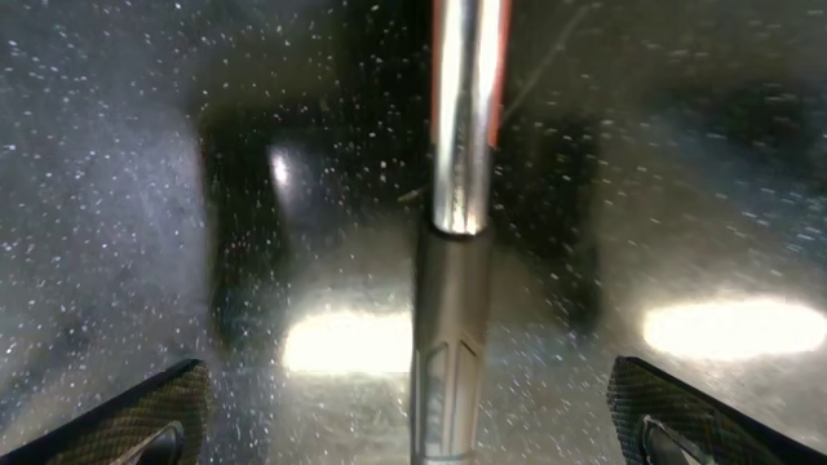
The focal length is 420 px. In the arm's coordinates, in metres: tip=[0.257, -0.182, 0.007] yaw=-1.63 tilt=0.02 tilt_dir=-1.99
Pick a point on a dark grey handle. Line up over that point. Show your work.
Dark grey handle: at (445, 342)
Going straight down, the gripper lands at: (412, 347)
Offset right in the image ≈ 0.008 m
Offset up in the image ≈ 0.003 m
Image right, in the arm's axes = (cos(yaw), sin(yaw)) = (cos(-1.63), sin(-1.63)) = (-0.059, -0.998)
Image up, in the arm's axes = (-sin(yaw), cos(yaw)) = (0.998, -0.059)
Move = offset right × image right + offset up × image up = 0.008 × (-0.059, -0.998) + 0.003 × (0.998, -0.059) = (0.003, -0.008) m
Goal = tip + move = (0.257, -0.182) + (0.003, -0.008) = (0.260, -0.190) m
Length of the move = √(0.003² + (-0.008)²) = 0.009 m
Lined up before the move (within 0.02 m)? 0.009 < 0.02, so yes
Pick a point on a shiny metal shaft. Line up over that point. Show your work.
Shiny metal shaft: at (461, 116)
Going straight down, the gripper lands at: (412, 347)
Offset right in the image ≈ 0.009 m
Offset up in the image ≈ 0.056 m
Image right, in the arm's axes = (cos(yaw), sin(yaw)) = (cos(-1.63), sin(-1.63)) = (-0.059, -0.998)
Image up, in the arm's axes = (-sin(yaw), cos(yaw)) = (0.998, -0.059)
Move = offset right × image right + offset up × image up = 0.009 × (-0.059, -0.998) + 0.056 × (0.998, -0.059) = (0.055, -0.012) m
Goal = tip + move = (0.257, -0.182) + (0.055, -0.012) = (0.312, -0.194) m
Length of the move = √(0.055² + (-0.012)²) = 0.056 m
Lined up before the move (within 0.02 m)? 0.056 ≥ 0.02, so no
